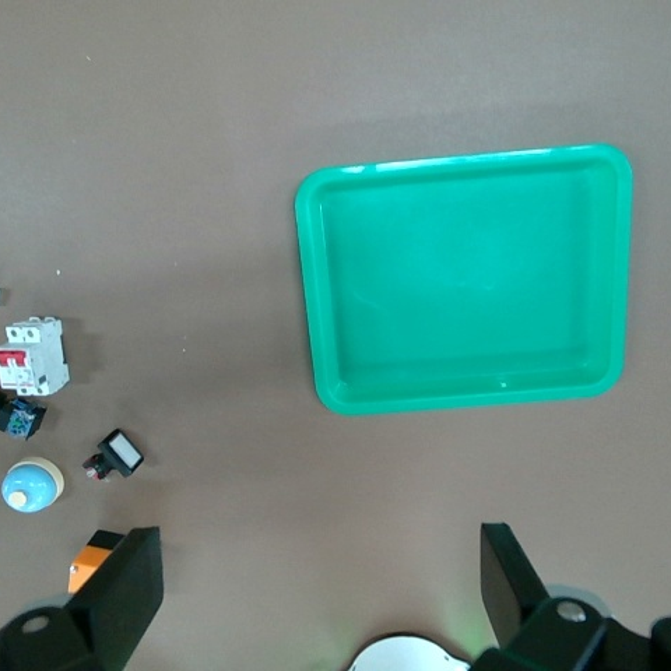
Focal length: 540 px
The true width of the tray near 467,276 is 330 mm.
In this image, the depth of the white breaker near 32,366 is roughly 554 mm.
